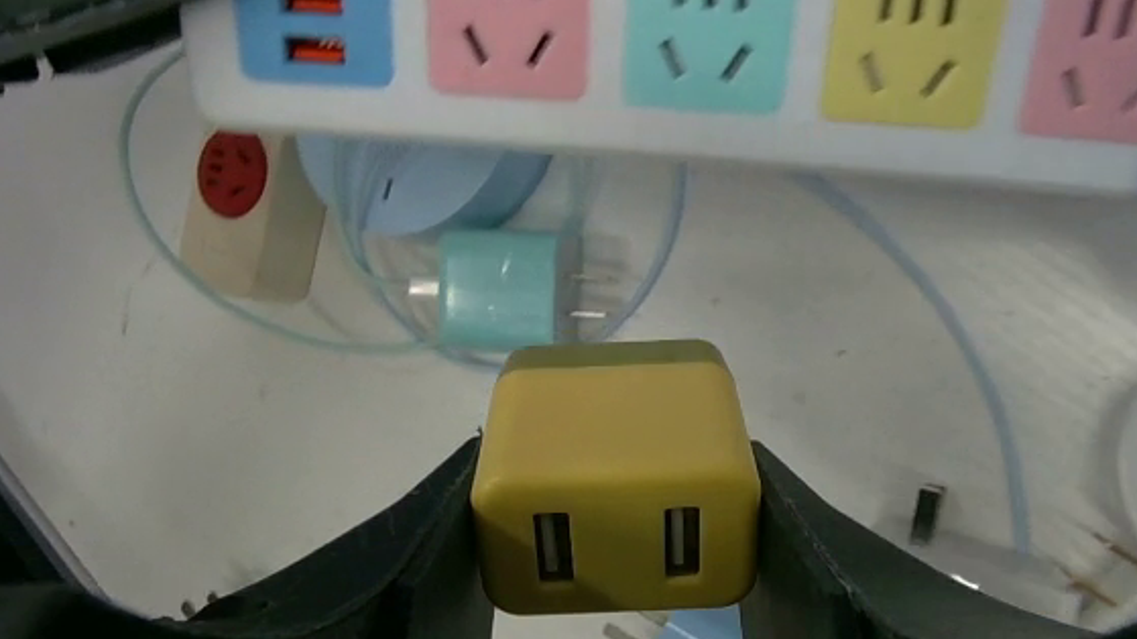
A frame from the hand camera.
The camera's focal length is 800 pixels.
Input: Judging by the image, how wide do you think the yellow USB plug at 617,481 is? [metres]
Output: around 0.040 m
Input: What's the distance to the yellow USB plug at 617,481 from the camera position? [metres]
Output: around 0.111 m
